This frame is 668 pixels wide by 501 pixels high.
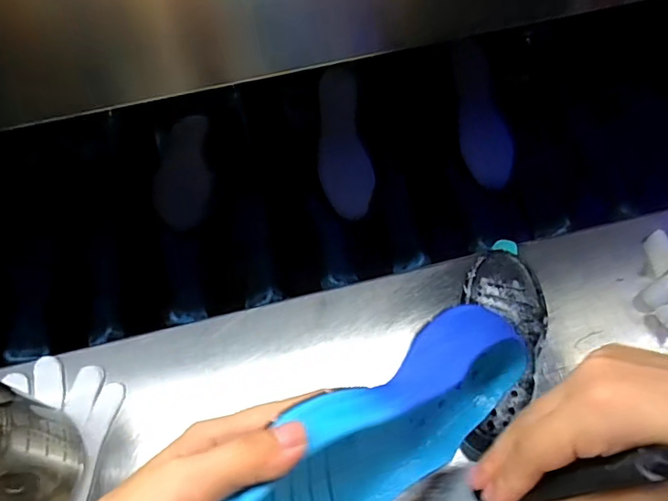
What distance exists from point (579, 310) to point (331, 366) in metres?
0.275

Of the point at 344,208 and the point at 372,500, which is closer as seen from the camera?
the point at 372,500

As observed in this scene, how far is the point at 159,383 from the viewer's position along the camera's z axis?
53.8cm

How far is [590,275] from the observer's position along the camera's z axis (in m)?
0.579

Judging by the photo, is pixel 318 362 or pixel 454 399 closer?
pixel 454 399

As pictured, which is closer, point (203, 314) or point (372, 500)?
point (372, 500)

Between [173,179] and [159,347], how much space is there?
222 mm

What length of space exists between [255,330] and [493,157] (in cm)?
39.2

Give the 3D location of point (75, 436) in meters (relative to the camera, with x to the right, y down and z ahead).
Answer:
(-0.249, 0.179, 0.500)

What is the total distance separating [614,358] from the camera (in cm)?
21.6

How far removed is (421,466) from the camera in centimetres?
30.6

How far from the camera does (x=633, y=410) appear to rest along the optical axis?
0.193 metres

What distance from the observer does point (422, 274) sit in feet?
1.958

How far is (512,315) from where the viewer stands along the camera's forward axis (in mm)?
542

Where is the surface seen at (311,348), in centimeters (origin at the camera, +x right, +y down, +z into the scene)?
(-2.4, 10.5, 55.3)

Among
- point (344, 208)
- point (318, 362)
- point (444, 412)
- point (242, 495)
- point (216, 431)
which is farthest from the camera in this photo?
point (344, 208)

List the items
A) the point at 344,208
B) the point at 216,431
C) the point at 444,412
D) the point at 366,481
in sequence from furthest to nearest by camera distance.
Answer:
1. the point at 344,208
2. the point at 444,412
3. the point at 366,481
4. the point at 216,431

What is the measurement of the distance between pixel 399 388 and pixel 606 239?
0.443 metres

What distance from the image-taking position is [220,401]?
1.746 feet

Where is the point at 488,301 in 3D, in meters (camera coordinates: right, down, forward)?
(0.164, 0.054, 0.549)

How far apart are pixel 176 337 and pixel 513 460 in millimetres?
417

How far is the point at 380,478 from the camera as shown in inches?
11.40
